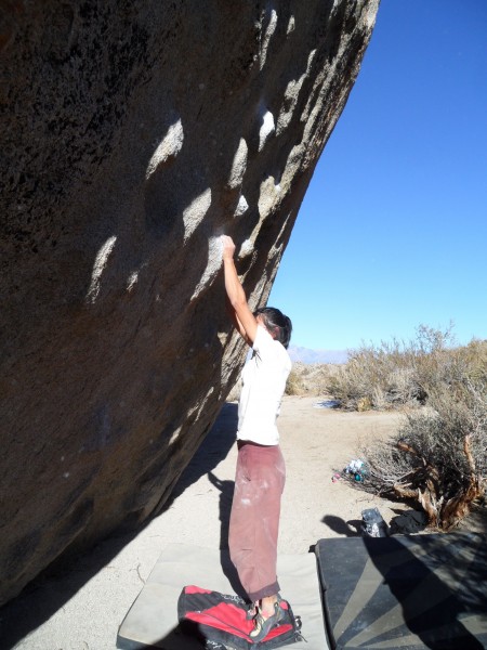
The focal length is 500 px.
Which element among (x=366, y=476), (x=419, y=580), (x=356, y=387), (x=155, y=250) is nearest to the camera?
(x=155, y=250)

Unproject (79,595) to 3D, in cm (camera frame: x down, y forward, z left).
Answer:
(166, 306, 101)

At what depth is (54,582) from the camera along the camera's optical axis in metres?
3.15

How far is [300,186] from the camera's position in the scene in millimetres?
3400

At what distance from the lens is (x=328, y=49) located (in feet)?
8.79

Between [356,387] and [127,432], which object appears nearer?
[127,432]

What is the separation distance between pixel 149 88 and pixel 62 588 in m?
2.97

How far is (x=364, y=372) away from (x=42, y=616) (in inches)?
359

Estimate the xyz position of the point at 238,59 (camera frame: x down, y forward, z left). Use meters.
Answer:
(-0.98, 1.84, 0.02)

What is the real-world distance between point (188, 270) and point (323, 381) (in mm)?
13325

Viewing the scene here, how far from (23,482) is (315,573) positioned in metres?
2.08

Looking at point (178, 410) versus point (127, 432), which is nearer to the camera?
point (127, 432)

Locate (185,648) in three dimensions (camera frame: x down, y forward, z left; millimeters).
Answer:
(1603, 2475, 287)

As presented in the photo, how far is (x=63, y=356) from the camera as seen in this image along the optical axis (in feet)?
5.29

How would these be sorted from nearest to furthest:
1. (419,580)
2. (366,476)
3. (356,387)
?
(419,580) → (366,476) → (356,387)

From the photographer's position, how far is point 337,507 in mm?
4680

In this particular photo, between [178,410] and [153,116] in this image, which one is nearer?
[153,116]

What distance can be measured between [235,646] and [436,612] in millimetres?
1031

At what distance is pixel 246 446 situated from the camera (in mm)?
2617

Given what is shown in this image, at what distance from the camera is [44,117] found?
115 cm

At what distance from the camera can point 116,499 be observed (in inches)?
129

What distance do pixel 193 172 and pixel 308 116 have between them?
1319mm

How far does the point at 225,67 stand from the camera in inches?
71.6
